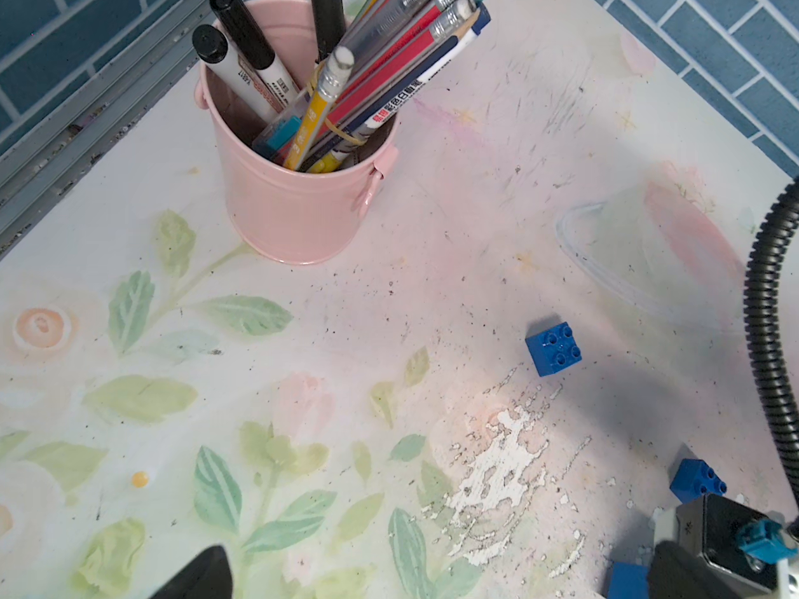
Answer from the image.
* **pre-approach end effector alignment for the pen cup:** Left: 7.8 centimetres, up: 2.6 centimetres.
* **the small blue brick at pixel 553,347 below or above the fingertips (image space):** Above.
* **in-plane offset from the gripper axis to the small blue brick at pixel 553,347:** Right: 8.9 centimetres, down: 9.3 centimetres.
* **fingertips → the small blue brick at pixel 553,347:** 26.0 centimetres.
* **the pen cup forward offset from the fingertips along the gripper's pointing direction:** 16.5 centimetres.
